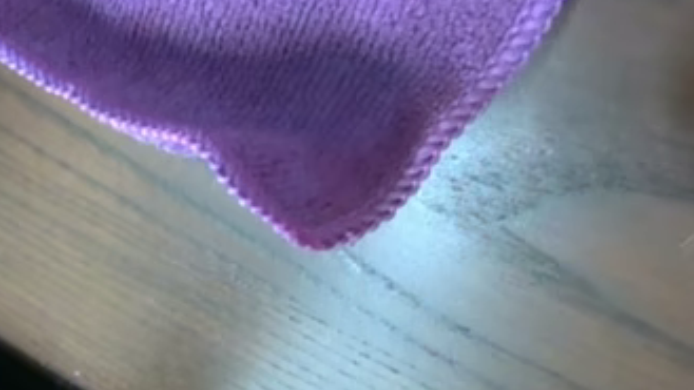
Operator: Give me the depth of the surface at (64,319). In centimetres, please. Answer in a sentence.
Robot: In camera coordinates, the surface at (64,319) has a depth of 23.0 centimetres.
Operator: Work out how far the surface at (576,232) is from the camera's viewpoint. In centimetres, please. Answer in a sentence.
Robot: The distance between the lens and the surface at (576,232) is 12.9 centimetres.
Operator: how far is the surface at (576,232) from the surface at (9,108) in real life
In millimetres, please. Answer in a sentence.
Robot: Measured point to point, the surface at (9,108) and the surface at (576,232) are 147 millimetres apart.
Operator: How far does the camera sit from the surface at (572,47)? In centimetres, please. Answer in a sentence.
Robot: Along the camera's viewing axis, the surface at (572,47) is 11.2 centimetres out.
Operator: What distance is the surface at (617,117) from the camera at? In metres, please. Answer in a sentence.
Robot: The distance from the camera to the surface at (617,117) is 0.115 metres.
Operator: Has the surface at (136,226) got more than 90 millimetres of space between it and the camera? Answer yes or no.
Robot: Yes
